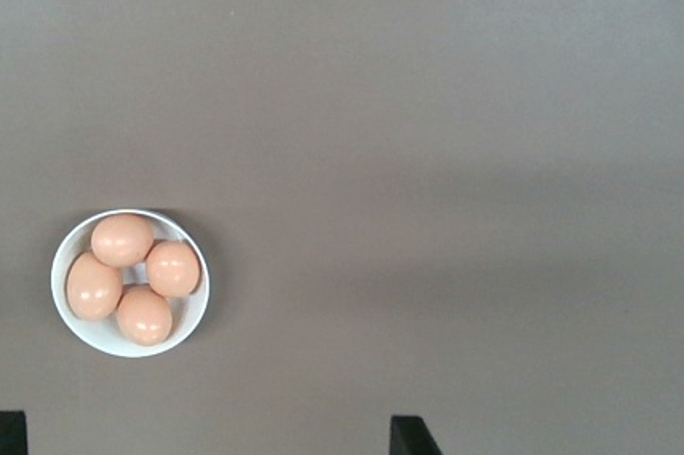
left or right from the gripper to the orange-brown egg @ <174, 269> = Left
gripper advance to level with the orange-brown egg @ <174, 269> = 30 cm
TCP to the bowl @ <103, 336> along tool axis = 32 cm
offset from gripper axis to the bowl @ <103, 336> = Left: 11 cm, down: 8 cm
